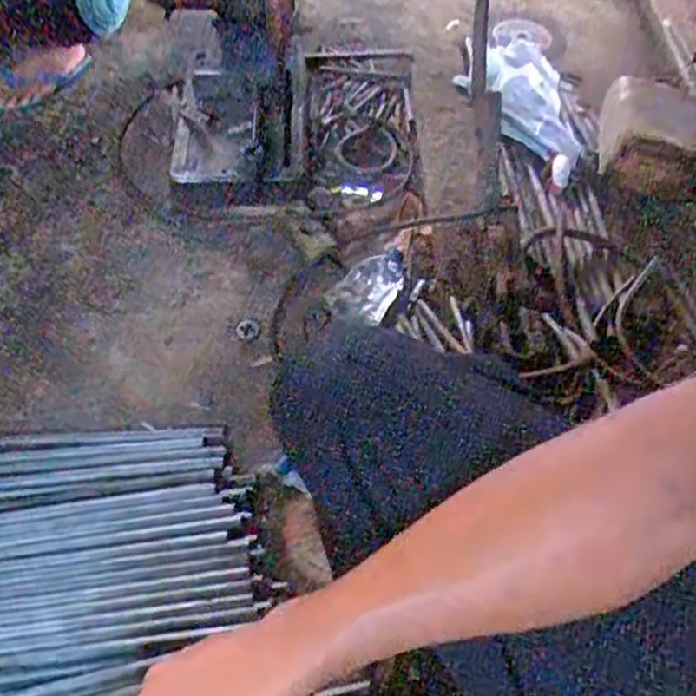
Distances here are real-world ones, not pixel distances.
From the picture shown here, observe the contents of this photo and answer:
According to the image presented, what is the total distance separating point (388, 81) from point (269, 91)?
26.6 centimetres

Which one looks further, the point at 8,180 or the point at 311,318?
the point at 8,180

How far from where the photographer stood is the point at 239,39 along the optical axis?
1.210 m

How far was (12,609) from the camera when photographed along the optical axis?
75.0cm

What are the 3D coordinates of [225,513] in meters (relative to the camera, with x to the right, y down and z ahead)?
(-0.156, 0.210, 0.843)

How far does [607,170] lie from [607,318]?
1.077 ft

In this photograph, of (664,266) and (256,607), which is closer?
(256,607)

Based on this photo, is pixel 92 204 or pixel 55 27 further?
pixel 55 27

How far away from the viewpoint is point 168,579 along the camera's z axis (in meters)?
0.781

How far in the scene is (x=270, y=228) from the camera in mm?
1149

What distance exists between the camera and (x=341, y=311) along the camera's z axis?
41.11 inches

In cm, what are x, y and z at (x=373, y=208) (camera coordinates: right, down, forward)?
(4.7, -25.8, 122.9)

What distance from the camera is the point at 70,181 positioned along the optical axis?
130.3 centimetres

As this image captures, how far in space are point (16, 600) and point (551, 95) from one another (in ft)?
4.440

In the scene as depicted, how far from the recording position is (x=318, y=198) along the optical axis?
123.1 centimetres

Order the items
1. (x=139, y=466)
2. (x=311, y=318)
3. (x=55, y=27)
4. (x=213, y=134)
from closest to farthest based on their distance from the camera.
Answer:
(x=139, y=466) → (x=311, y=318) → (x=213, y=134) → (x=55, y=27)

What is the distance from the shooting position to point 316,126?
4.457 ft

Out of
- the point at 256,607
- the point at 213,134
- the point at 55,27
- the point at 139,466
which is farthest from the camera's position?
the point at 55,27

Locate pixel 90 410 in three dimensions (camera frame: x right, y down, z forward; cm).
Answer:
(-38.3, 9.4, 98.5)

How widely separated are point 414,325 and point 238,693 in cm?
70.3

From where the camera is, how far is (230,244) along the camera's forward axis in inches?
45.24

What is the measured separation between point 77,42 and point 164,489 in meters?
1.096

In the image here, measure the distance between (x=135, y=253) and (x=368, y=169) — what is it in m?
0.473
